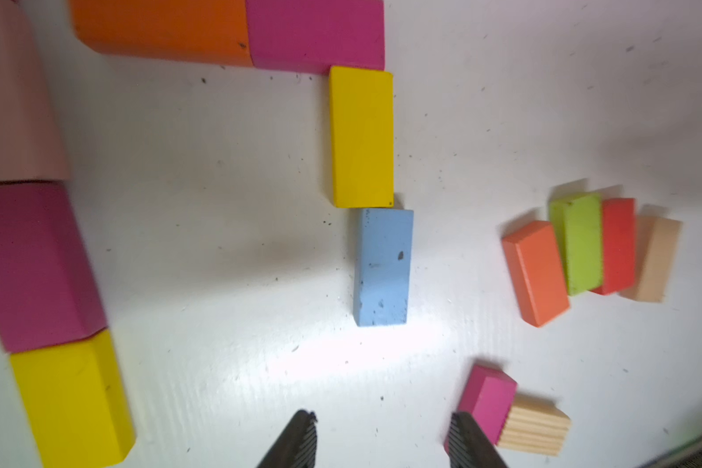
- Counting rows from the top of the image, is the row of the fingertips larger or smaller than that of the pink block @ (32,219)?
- Larger
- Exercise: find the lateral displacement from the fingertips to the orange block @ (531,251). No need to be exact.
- Right: 9 cm
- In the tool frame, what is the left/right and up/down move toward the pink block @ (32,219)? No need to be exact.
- Left: 13 cm, then up: 5 cm
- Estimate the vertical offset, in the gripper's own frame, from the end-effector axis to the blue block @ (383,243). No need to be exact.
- Up: 3 cm
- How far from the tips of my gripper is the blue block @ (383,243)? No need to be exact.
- 8 cm
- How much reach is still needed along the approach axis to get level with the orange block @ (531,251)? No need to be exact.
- 10 cm
